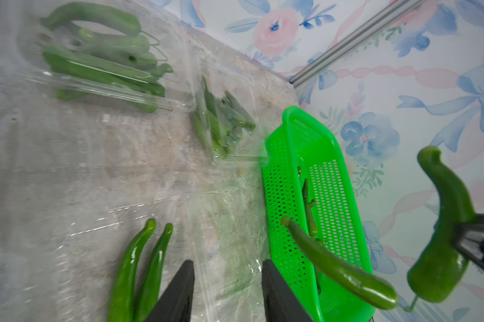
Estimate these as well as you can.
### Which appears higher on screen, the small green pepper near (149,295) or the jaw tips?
The jaw tips

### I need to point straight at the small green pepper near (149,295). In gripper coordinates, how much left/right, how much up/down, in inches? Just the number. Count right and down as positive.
(-3.3, 4.4)

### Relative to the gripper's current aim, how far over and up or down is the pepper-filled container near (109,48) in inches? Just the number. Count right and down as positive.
(-5.3, -4.1)

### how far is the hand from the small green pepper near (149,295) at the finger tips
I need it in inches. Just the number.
5.8

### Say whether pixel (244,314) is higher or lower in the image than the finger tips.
Lower

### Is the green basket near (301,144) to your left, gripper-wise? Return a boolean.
False

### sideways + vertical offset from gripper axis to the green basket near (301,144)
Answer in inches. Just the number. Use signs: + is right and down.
(7.7, 3.5)

